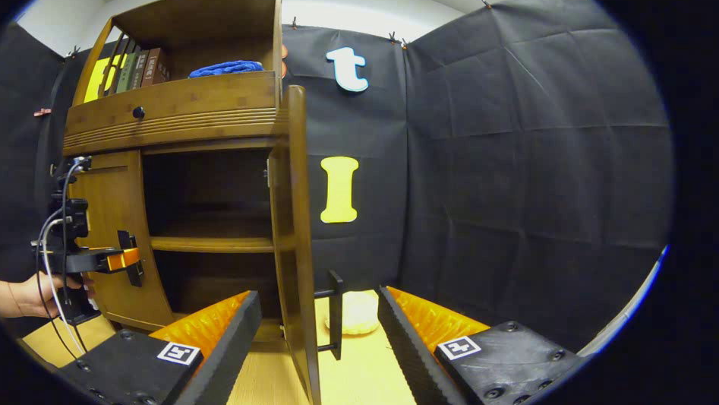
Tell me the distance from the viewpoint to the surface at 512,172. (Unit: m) Its depth is about 0.662 meters.
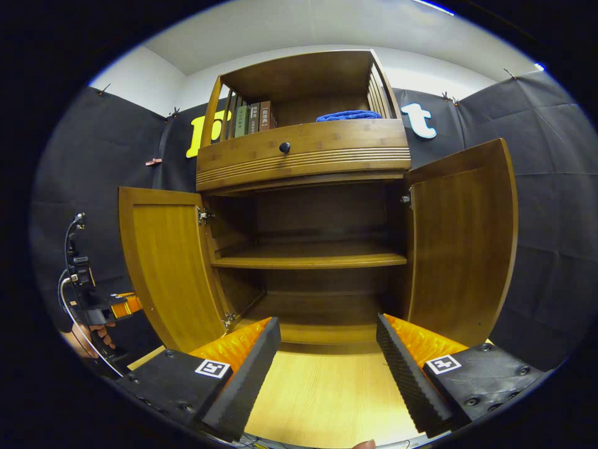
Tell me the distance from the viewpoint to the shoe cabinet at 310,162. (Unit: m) Its depth is about 0.412 meters.
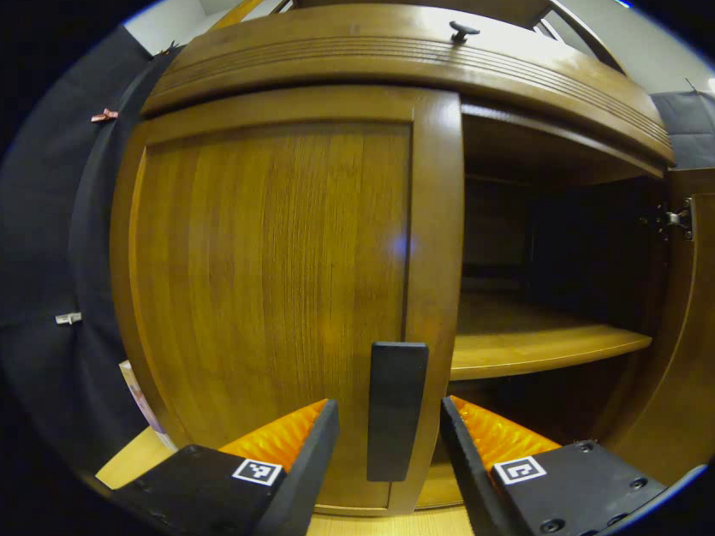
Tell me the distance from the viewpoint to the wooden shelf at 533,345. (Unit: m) Its depth is about 0.208 meters.
